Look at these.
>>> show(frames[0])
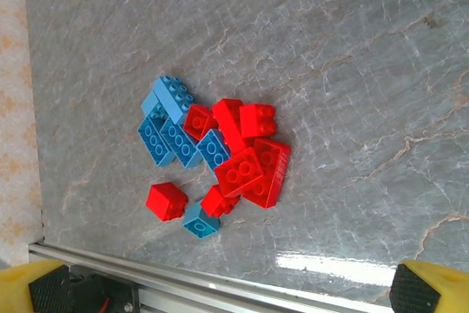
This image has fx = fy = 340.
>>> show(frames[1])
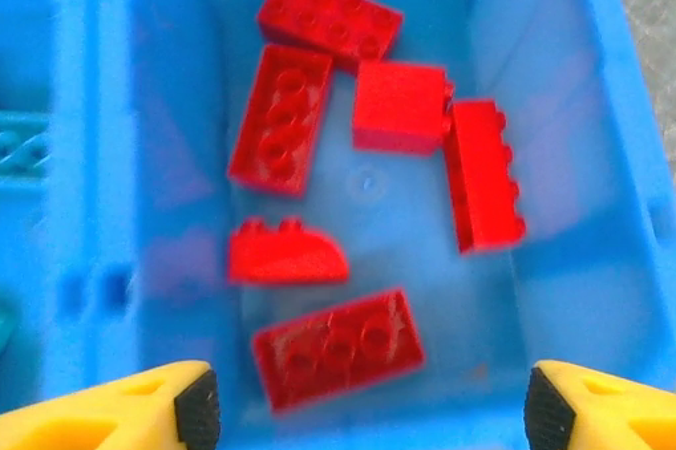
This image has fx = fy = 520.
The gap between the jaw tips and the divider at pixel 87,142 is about 9.9 cm.
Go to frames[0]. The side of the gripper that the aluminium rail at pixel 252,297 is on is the right.
